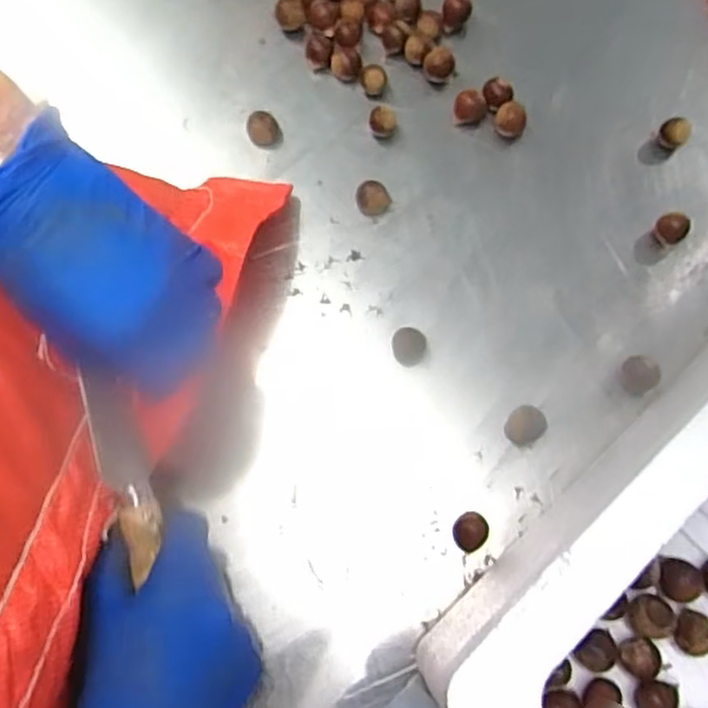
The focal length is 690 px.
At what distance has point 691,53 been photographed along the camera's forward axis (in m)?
0.534

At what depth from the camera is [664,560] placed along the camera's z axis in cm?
38.7

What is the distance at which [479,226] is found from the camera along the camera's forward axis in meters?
0.492

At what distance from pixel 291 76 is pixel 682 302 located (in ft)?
1.089

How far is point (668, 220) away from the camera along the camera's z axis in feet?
1.536

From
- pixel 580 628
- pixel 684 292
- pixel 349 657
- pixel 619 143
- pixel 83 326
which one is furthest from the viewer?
pixel 619 143

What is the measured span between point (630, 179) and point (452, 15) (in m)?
0.185

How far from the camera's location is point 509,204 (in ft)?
1.642

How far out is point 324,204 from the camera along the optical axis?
0.496m

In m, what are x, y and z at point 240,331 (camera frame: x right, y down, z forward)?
(-0.077, -0.015, 0.469)

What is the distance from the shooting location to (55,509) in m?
0.318

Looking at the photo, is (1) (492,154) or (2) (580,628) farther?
(1) (492,154)

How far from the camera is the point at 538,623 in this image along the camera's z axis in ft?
0.792

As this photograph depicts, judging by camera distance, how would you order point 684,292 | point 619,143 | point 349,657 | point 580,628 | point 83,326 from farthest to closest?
point 619,143
point 684,292
point 349,657
point 83,326
point 580,628

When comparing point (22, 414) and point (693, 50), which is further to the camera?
point (693, 50)

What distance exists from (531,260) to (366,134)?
0.509ft

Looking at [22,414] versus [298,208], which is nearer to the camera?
[22,414]

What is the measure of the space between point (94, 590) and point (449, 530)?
0.677 feet

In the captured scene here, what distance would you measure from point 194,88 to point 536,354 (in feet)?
1.082

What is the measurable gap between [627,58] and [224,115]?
320mm

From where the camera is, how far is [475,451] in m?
0.439

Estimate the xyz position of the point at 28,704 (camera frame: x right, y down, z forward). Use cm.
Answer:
(-13.0, 14.0, 27.4)

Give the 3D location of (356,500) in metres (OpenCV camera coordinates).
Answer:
(0.001, 0.093, 0.437)
